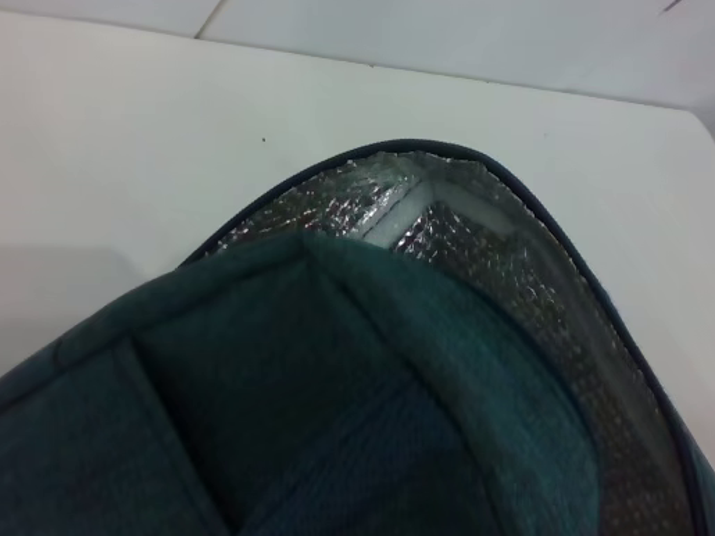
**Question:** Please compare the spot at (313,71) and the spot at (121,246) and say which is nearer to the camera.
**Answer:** The spot at (121,246).

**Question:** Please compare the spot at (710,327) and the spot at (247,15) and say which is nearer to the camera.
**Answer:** The spot at (247,15).

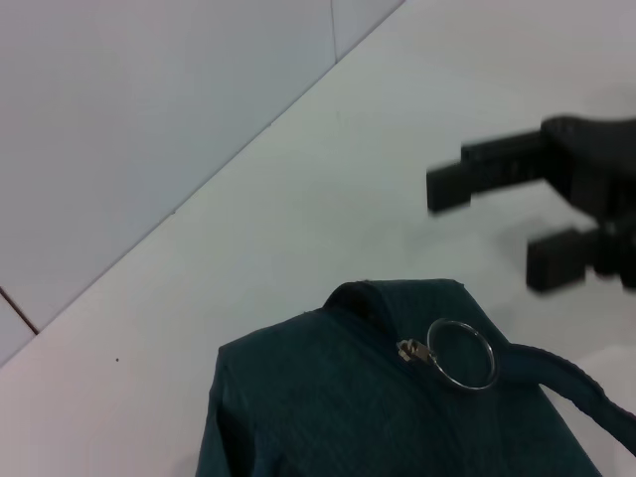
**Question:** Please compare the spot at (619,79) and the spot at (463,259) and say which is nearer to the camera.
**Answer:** The spot at (463,259).

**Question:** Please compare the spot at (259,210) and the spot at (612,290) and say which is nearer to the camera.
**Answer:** The spot at (612,290).

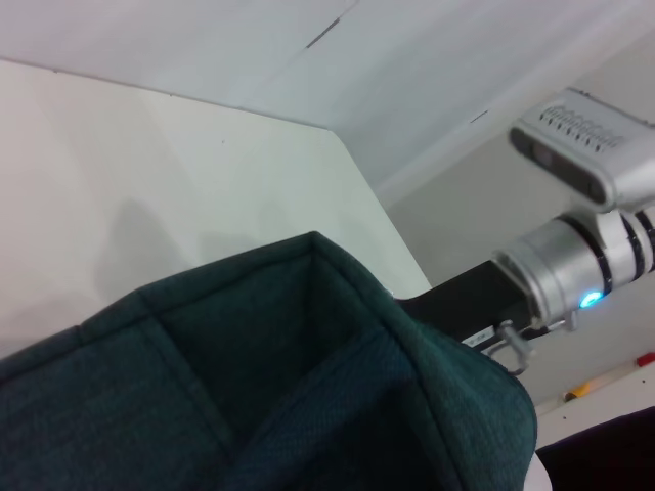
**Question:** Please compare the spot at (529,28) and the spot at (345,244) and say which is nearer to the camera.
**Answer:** The spot at (345,244).

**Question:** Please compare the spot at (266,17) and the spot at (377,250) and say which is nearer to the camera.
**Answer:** The spot at (266,17).

